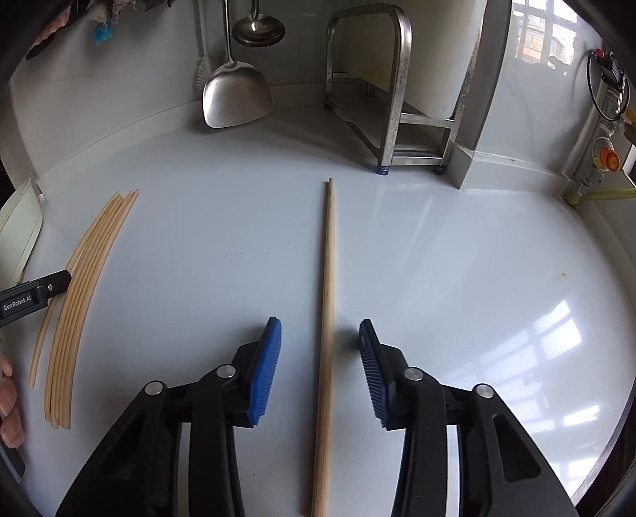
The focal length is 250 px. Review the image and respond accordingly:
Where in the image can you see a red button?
(608,157)

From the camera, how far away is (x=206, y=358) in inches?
4.53

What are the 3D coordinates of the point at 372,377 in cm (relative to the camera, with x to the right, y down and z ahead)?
(2.1, 4.2, 8.8)

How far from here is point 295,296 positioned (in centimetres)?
13.9

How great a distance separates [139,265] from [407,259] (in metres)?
0.196

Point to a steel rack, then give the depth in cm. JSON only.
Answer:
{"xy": [393, 92], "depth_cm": 14.8}

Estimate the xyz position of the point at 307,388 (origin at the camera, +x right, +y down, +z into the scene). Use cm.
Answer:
(-0.6, 5.7, 10.9)

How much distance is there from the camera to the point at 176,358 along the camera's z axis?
113 millimetres

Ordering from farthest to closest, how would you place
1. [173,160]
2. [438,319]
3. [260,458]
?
[173,160] → [438,319] → [260,458]

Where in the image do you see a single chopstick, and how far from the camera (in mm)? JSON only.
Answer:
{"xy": [327, 318], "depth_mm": 130}

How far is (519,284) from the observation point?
5.73 inches

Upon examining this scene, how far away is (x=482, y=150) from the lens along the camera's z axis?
18.6 cm

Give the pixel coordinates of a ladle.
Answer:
(258, 28)

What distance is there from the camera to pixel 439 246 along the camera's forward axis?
6.48 inches

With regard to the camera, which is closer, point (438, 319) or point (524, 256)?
point (438, 319)

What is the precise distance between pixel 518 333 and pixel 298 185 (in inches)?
8.19

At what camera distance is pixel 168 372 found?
0.355ft

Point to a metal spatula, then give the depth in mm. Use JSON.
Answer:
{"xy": [235, 92], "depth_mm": 240}

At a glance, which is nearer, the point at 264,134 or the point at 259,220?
the point at 259,220

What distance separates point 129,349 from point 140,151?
33.0cm

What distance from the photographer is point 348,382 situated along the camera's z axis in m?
0.111

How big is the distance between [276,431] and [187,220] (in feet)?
0.545
